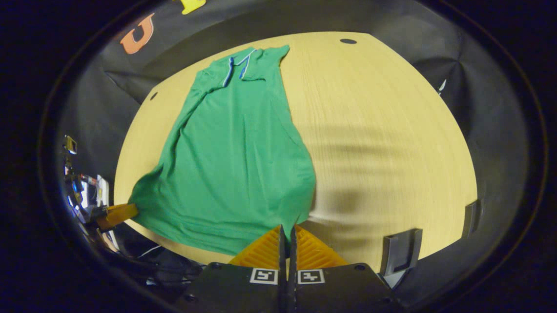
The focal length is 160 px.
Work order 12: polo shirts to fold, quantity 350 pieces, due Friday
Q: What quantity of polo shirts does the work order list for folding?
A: The work order lists 350 pieces.
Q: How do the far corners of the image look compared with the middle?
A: Dark, almost black
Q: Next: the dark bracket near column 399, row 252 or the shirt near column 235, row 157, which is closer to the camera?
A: The closer one is the dark bracket.
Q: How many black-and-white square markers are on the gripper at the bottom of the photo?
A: There are two black-and-white square markers.
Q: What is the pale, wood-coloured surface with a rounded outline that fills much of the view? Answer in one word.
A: Table
